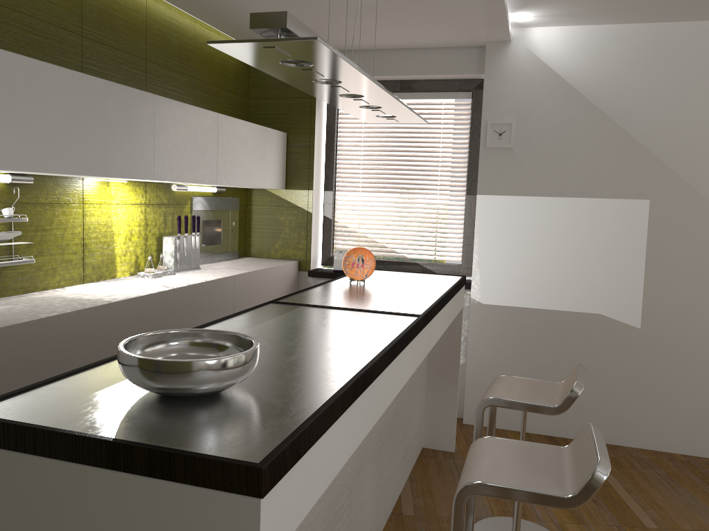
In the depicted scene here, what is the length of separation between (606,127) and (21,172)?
337 centimetres

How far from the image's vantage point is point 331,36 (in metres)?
4.15

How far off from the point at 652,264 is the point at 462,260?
4.19 ft

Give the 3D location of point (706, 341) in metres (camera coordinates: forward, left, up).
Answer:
(3.92, -2.25, -0.48)

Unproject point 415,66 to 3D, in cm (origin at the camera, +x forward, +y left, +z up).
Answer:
(440, -44, 143)

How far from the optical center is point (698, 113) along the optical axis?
3821 mm

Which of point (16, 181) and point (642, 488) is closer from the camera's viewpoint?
point (16, 181)

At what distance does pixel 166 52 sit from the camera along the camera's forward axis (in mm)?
3716

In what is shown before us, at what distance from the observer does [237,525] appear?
103 cm

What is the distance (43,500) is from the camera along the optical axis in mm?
1143

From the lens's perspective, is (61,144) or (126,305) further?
(126,305)

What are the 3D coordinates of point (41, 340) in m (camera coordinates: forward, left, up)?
(2.31, 1.18, -0.28)

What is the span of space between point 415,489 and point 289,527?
2.40 m

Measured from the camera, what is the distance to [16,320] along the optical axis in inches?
88.6

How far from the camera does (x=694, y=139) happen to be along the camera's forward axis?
3.84 metres

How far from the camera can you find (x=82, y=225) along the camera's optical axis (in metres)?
3.13

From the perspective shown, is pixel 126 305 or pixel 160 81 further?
pixel 160 81

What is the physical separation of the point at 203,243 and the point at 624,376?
298 cm

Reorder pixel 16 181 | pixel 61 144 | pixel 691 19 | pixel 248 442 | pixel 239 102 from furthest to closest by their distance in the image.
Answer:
pixel 239 102
pixel 691 19
pixel 16 181
pixel 61 144
pixel 248 442

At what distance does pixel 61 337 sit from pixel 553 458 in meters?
1.89

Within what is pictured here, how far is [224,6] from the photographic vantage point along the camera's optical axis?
141 inches

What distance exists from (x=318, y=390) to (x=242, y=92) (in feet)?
12.2

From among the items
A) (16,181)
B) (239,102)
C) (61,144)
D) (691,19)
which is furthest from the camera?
(239,102)
